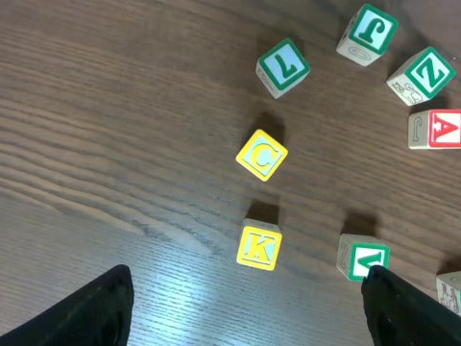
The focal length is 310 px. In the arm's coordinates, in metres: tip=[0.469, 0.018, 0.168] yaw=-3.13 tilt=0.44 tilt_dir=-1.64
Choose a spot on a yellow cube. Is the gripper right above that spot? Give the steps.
Yellow cube: at (260, 157)
Going straight down, the gripper lands at: (236, 208)
Gap right in the picture ~ 0.017 m
Gap up in the picture ~ 0.043 m
Picture right, in the arm's axes = (cos(yaw), sin(yaw)) = (cos(-3.13), sin(-3.13)) = (-1.000, -0.012)
Picture up, in the arm's axes = (-sin(yaw), cos(yaw)) = (0.012, -1.000)
Move = gap right * picture right + gap up * picture up = 0.017 * (-1.000, -0.012) + 0.043 * (0.012, -1.000) = (-0.016, -0.043) m
Goal = tip + move = (0.469, 0.018) + (-0.016, -0.043) = (0.453, -0.025) m
Length of the move = sqrt((-0.016)**2 + (-0.043)**2) = 0.046 m
Lined up (within 0.02 m)? 0.046 >= 0.02, so no
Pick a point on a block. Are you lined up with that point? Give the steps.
Block: at (372, 27)
Going straight down, the gripper lands at: (236, 208)
Gap right in the picture ~ 0.101 m
Gap up in the picture ~ 0.143 m
Picture right, in the arm's axes = (cos(yaw), sin(yaw)) = (cos(-3.13), sin(-3.13)) = (-1.000, -0.012)
Picture up, in the arm's axes = (-sin(yaw), cos(yaw)) = (0.012, -1.000)
Move = gap right * picture right + gap up * picture up = 0.101 * (-1.000, -0.012) + 0.143 * (0.012, -1.000) = (-0.099, -0.144) m
Goal = tip + move = (0.469, 0.018) + (-0.099, -0.144) = (0.370, -0.126) m
Length of the move = sqrt((-0.099)**2 + (-0.144)**2) = 0.175 m
Lined up (within 0.02 m)? 0.175 >= 0.02, so no
